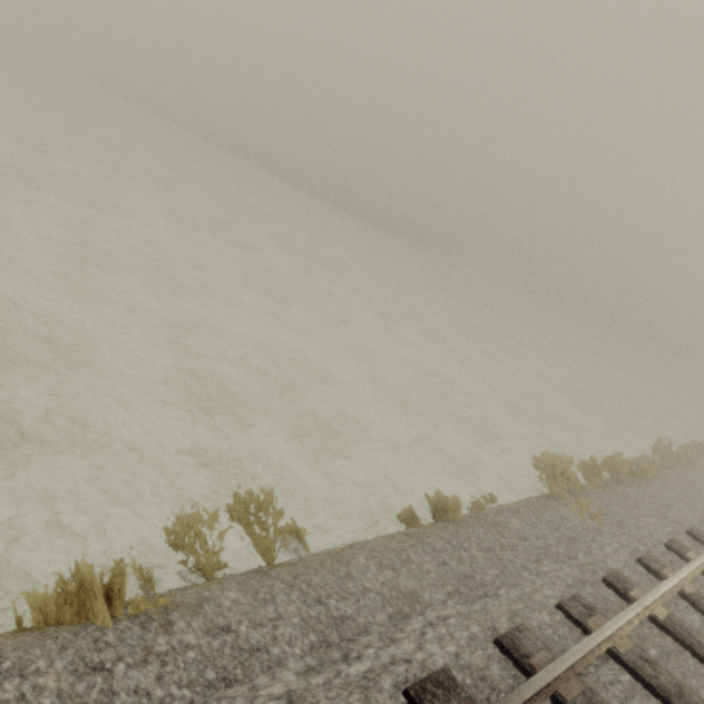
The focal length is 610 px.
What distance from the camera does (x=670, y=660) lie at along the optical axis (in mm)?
7151

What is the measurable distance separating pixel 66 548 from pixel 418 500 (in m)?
5.65

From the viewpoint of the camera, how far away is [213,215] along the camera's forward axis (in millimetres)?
23579

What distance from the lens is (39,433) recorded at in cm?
721

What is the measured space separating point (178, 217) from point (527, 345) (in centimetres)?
1651

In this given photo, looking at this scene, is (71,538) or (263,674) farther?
(71,538)

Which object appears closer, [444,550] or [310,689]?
[310,689]

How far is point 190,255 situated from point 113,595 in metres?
13.7

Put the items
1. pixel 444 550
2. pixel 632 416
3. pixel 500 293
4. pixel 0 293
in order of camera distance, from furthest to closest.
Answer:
1. pixel 500 293
2. pixel 632 416
3. pixel 0 293
4. pixel 444 550

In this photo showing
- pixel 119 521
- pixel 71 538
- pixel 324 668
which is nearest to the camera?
pixel 324 668

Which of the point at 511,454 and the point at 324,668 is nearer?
the point at 324,668

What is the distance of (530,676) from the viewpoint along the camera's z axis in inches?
221

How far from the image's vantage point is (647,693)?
21.0ft

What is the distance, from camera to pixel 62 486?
661 centimetres

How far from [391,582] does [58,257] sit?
998 centimetres

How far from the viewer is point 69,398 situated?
26.6 ft

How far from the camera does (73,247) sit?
13.2 meters

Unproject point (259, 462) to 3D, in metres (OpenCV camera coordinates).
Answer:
(-1.38, 1.54, 8.93)

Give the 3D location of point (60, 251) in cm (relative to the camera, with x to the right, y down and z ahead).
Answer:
(-642, -222, 1265)

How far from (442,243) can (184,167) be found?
33.3 metres
